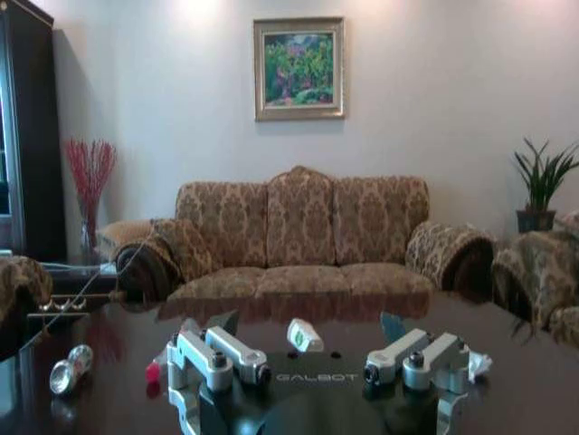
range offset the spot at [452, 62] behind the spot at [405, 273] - 2.3 ft
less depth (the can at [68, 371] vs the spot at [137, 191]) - the can at [68, 371]
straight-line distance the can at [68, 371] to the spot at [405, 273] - 5.8 ft
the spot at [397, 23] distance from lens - 8.6 ft
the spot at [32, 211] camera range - 7.9 ft
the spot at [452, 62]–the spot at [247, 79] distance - 6.1 ft
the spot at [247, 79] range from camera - 8.8 ft
